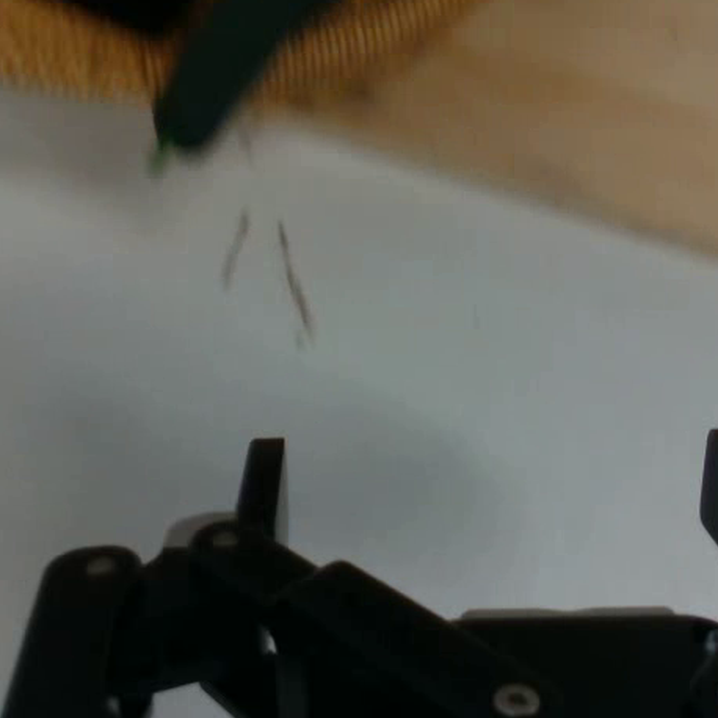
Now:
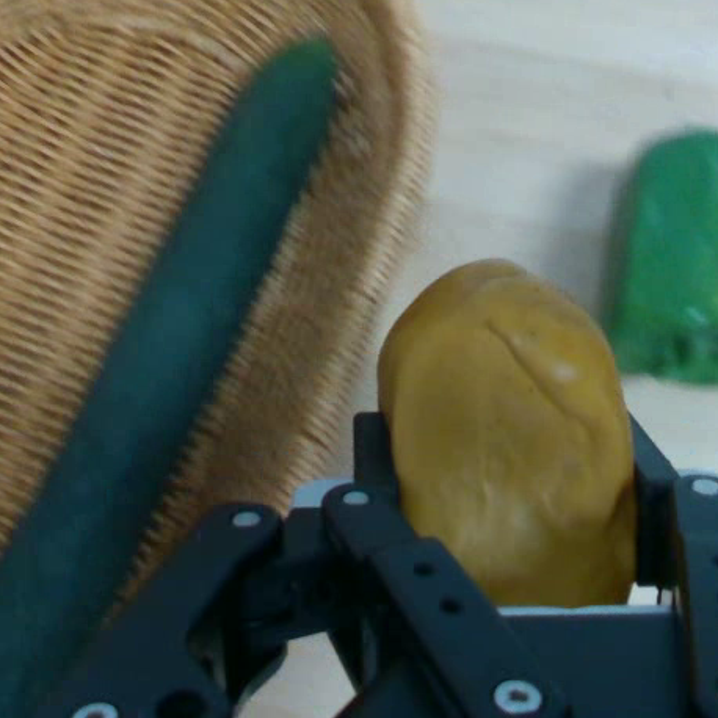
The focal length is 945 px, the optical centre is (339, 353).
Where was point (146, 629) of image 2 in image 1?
on the gripper
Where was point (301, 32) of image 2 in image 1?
out of view
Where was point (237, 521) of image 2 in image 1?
on the gripper
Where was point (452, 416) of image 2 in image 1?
out of view
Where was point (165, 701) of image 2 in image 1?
on the gripper
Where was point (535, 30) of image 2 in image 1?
out of view
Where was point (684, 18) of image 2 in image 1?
out of view
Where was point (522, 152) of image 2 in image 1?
out of view
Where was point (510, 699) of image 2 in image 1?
on the gripper
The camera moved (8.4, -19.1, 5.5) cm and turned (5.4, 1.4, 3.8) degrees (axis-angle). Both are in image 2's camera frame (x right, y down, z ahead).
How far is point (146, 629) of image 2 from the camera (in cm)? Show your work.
Same point in image 1: it moves with the camera, so can't triangulate
Estimated depth ≈ 11.6 cm
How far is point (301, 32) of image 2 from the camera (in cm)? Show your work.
Same point in image 1: out of view, so can't triangulate
Estimated depth ≈ 37.2 cm
